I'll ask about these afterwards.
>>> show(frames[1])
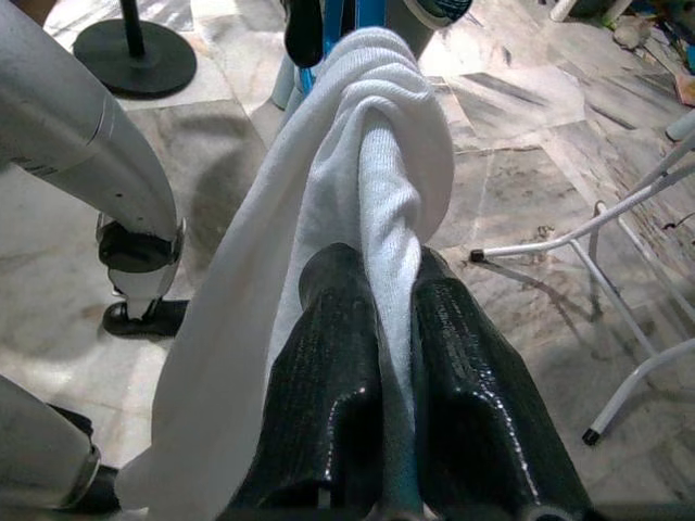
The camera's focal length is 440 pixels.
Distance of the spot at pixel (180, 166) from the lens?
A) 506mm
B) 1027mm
B
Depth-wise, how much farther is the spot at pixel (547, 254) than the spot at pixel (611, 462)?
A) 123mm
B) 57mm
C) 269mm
C
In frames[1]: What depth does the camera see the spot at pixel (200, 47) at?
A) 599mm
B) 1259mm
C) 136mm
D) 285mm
B
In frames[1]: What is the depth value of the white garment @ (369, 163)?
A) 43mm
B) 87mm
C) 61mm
B
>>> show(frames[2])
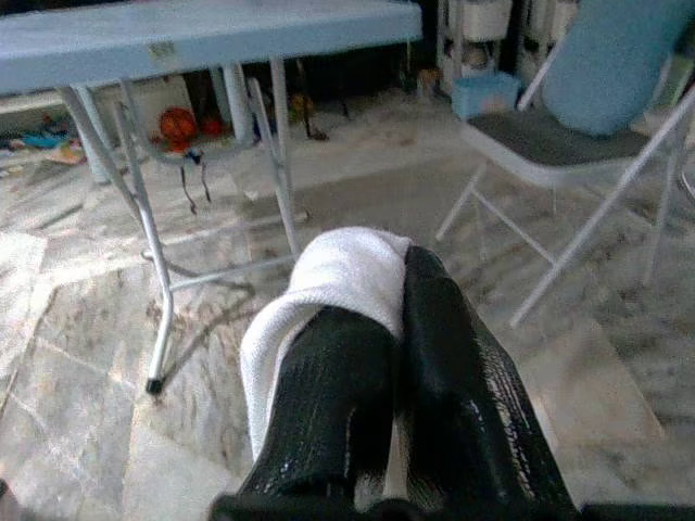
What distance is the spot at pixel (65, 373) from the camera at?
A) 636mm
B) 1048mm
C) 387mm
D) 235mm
B
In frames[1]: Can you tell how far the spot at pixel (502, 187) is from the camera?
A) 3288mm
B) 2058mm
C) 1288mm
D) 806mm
C
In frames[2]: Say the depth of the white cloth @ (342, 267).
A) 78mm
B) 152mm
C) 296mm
A
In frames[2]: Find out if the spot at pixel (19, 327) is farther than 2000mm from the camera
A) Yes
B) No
B
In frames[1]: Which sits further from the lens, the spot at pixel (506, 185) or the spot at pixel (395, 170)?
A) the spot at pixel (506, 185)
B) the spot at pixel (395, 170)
A
